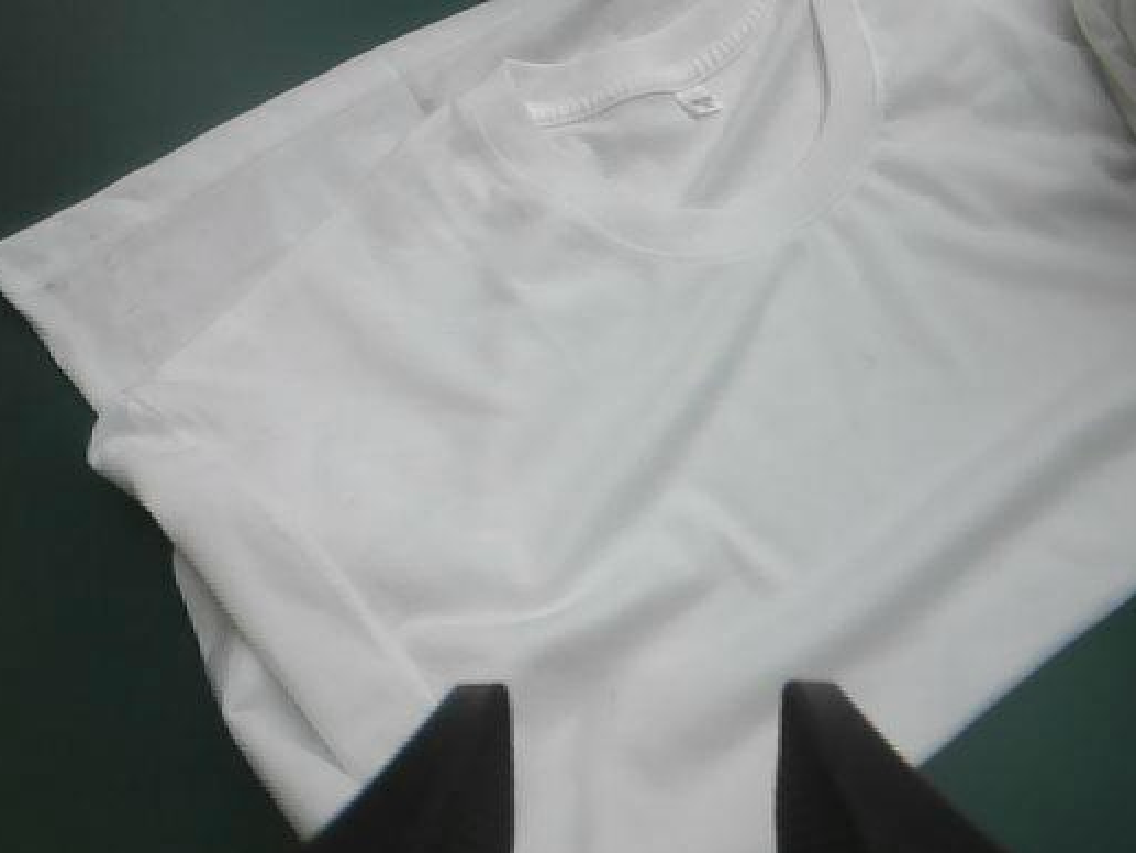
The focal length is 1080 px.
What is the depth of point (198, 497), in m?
0.34
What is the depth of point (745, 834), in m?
0.35
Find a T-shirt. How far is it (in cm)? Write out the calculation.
Location: (640, 363)
Edge pixels: (402, 41), (957, 731)
Apparent size = sqrt((957 - 402)**2 + (731 - 41)**2) = 886 px
True size ~ 33.7 cm
Depth = focal length * true size / apparent size = 1080 * 33.7 / 886 = 41.1 cm
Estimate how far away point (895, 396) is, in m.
0.41
